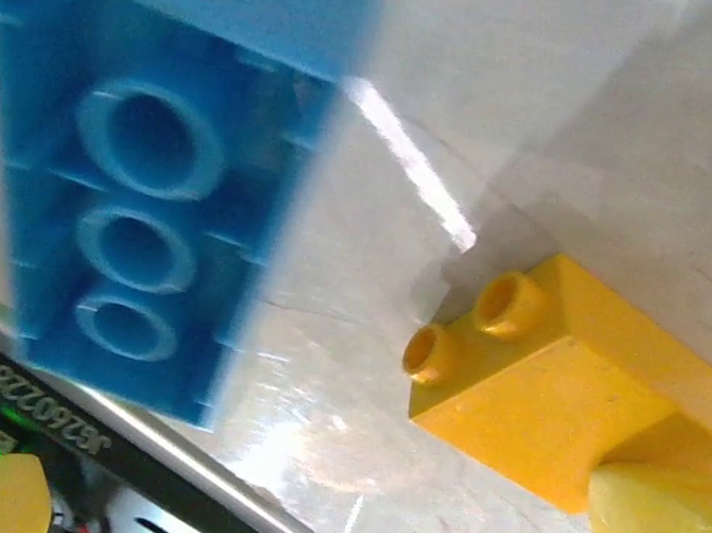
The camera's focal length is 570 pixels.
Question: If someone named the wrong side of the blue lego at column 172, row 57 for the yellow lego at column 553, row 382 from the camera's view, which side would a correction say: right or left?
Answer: Right.

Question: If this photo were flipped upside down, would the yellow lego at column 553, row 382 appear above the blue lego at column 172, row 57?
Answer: Yes.

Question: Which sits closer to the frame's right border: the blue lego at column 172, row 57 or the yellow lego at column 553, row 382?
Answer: The yellow lego.

